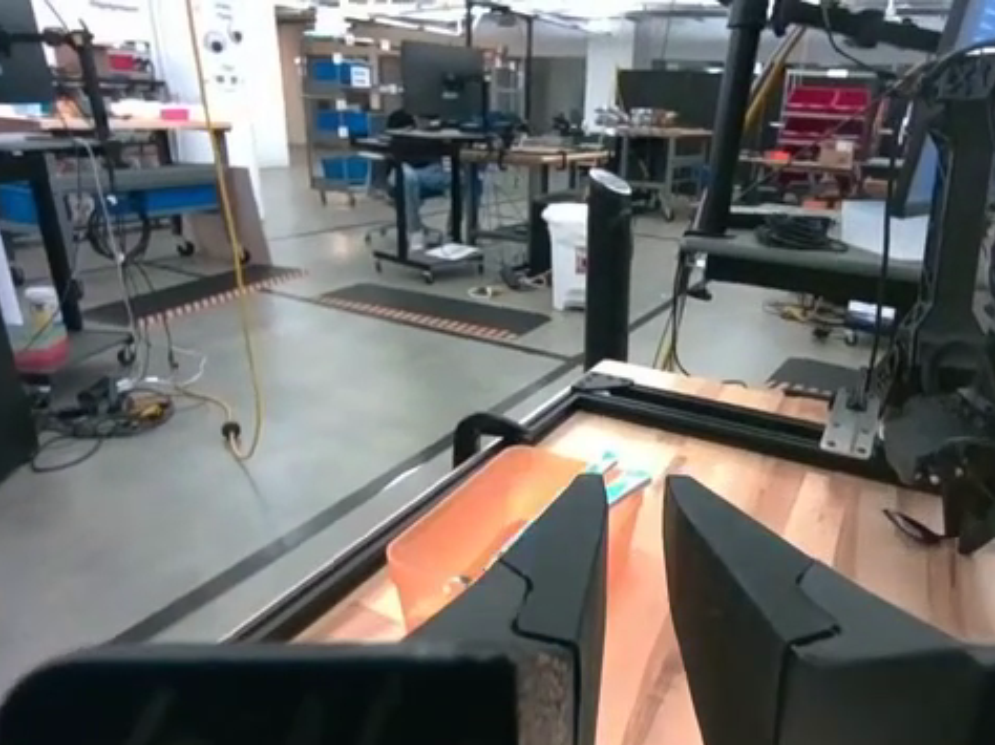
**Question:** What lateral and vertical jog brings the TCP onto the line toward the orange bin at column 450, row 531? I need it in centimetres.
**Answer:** Left 10.5 centimetres, down 22.4 centimetres.

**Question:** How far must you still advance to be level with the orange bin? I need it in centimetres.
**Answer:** 34.7 centimetres.

